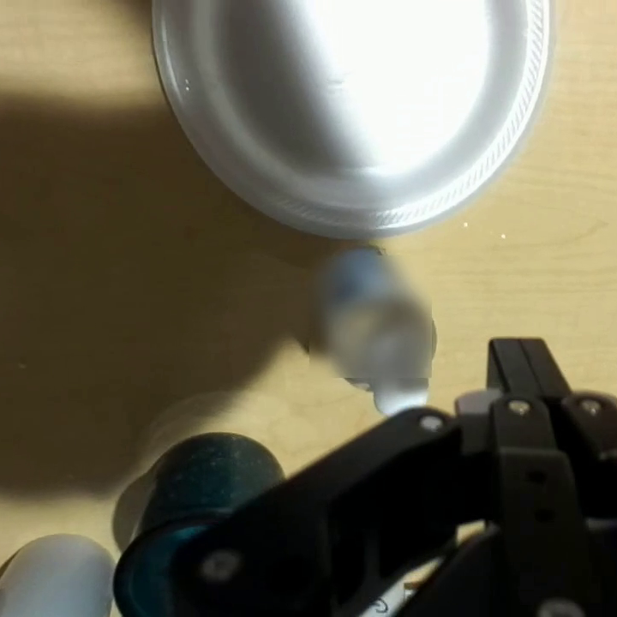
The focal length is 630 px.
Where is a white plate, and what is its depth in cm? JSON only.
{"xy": [356, 101], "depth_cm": 37.3}
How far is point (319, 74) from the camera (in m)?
0.363
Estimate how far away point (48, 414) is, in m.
0.409
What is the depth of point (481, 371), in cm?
46.6
